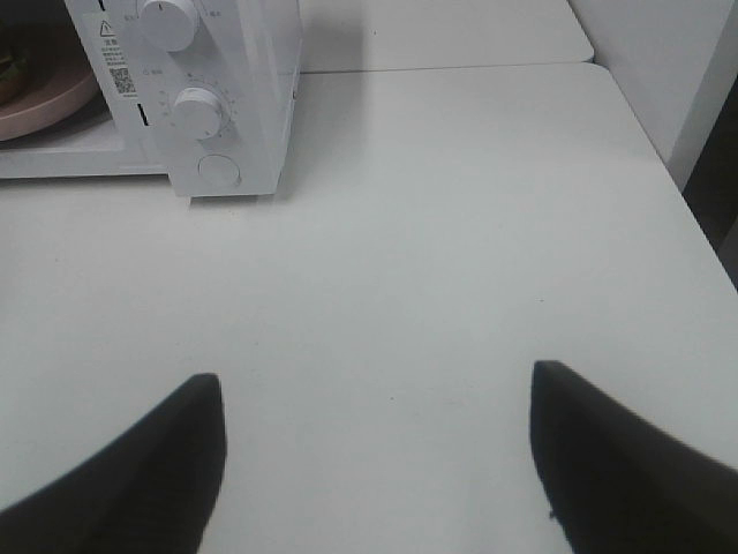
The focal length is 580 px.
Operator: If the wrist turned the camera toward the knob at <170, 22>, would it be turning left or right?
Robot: Left.
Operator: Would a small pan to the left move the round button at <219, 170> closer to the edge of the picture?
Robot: No.
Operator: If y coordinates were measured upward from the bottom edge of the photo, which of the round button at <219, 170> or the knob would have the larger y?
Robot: The knob.
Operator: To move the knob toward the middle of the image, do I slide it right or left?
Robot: Right.
